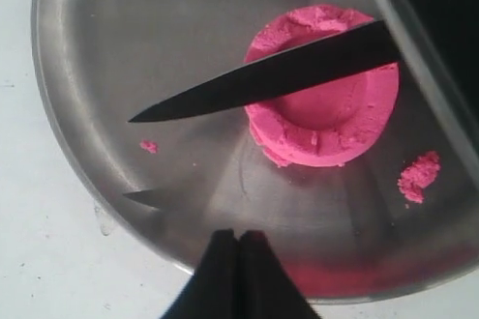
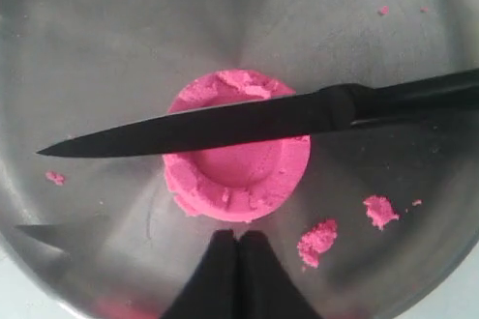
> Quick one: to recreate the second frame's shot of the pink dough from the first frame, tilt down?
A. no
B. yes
A
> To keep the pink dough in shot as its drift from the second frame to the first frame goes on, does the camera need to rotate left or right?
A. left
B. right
B
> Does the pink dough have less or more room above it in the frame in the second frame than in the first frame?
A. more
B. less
A
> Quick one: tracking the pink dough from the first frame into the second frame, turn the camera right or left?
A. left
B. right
A
